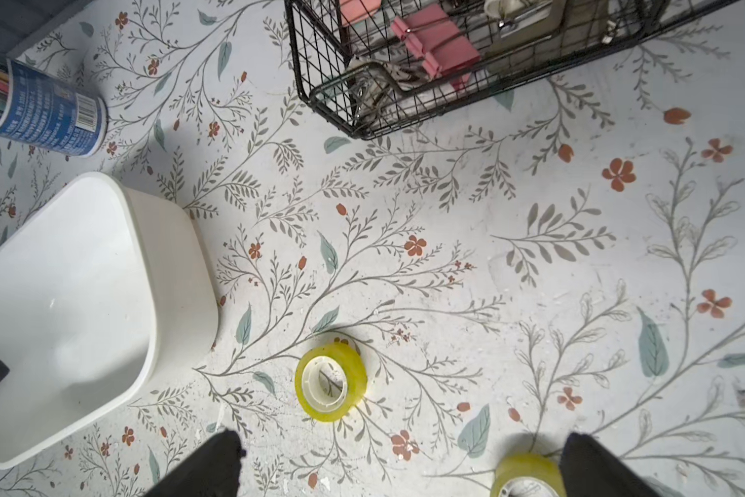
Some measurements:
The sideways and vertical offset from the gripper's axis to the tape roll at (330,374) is 58 millimeters left and 100 millimeters down.
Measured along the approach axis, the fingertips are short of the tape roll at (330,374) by 129 millimeters.
